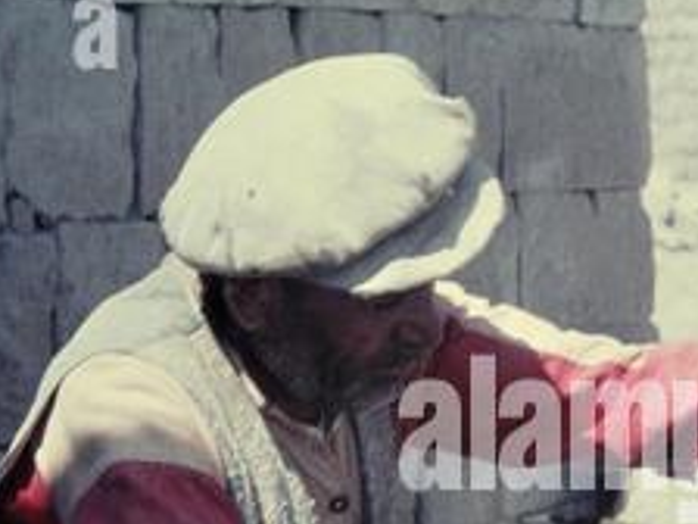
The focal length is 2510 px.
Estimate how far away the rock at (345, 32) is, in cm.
600.4
